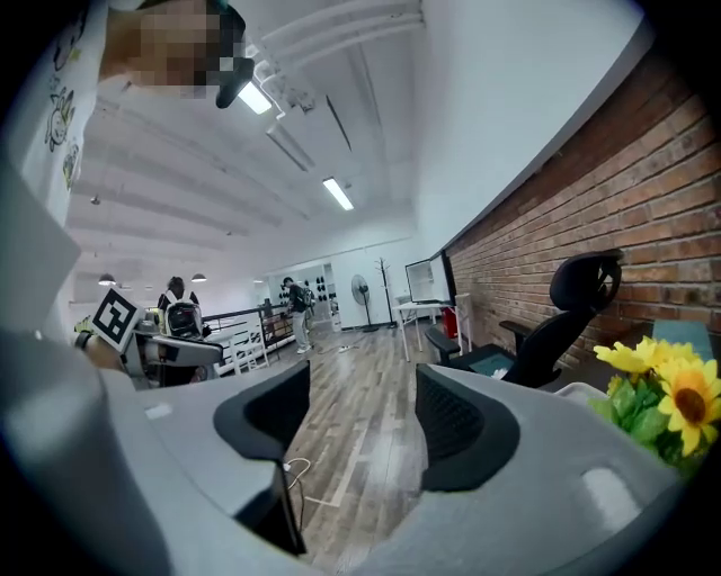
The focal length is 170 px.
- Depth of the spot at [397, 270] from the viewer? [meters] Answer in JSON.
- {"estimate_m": 3.85}
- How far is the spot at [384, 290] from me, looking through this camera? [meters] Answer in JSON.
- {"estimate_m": 3.92}
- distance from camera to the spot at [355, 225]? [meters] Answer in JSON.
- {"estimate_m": 4.16}
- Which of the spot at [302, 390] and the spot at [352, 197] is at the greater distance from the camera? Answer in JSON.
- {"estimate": "spot at [352, 197]"}
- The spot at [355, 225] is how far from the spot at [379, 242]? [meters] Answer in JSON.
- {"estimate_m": 0.76}
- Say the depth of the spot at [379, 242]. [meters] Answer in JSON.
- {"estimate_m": 3.99}
